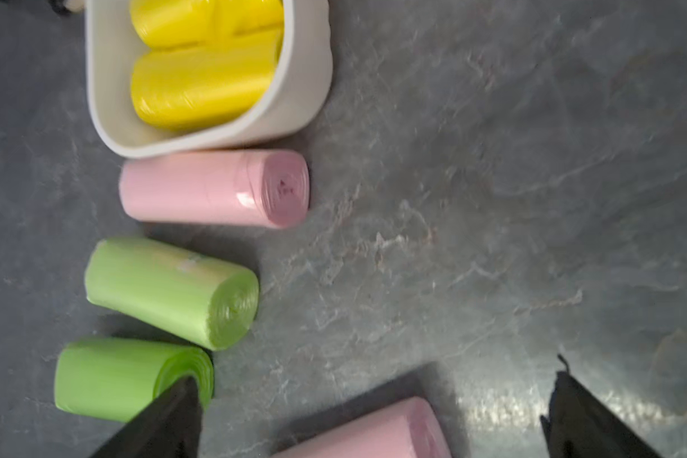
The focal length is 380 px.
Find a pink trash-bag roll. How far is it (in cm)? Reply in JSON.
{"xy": [219, 186], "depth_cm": 22.4}
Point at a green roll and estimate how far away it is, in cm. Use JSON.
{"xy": [193, 294], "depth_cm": 23.3}
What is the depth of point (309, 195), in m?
0.249
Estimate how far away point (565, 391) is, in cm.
7.9
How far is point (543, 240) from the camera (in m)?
0.198
